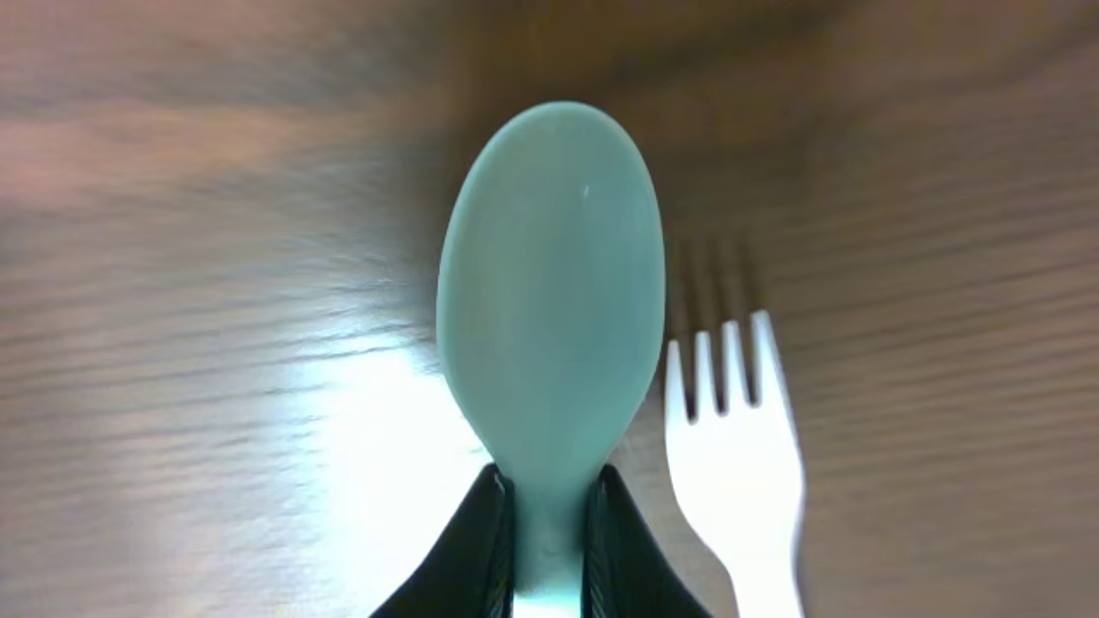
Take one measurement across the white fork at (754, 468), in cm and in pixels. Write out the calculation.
Physical span: about 2.7 cm
Endpoints: (674, 485), (800, 459)
Apparent span = sqrt((800 - 674)^2 + (485 - 459)^2) = 129 px
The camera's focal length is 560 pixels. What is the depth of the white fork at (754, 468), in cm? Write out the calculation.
Distance = focal length * physical span / apparent span = 560 * 2.7 / 129 = 11.7 cm
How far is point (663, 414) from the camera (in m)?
0.12
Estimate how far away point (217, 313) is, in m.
0.11
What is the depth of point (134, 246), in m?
0.10
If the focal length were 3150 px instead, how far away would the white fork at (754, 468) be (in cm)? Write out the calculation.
Distance = focal length * physical span / apparent span = 3150 * 2.7 / 129 = 65.9 cm
